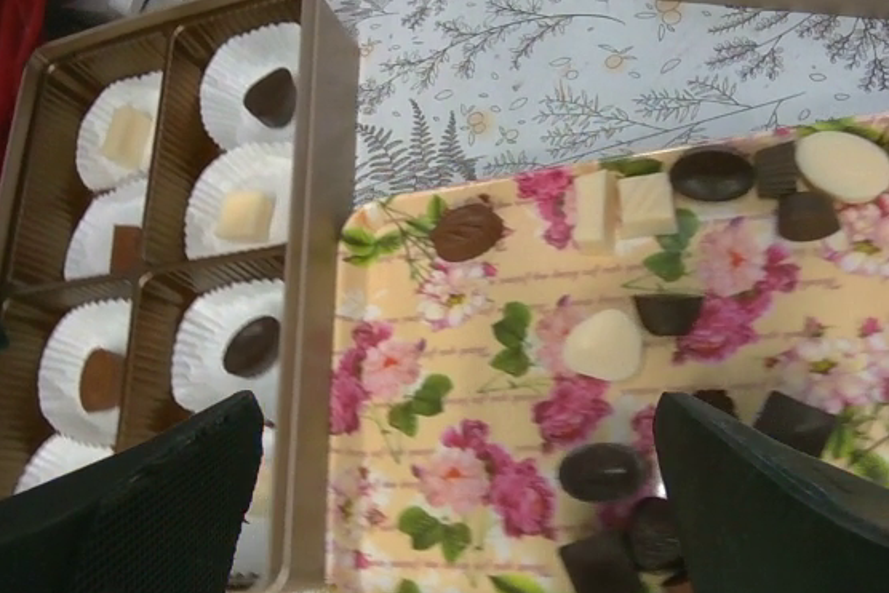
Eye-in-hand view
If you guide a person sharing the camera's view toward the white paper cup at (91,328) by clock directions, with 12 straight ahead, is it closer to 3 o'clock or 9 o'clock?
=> 9 o'clock
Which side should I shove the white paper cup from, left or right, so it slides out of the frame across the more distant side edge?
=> left
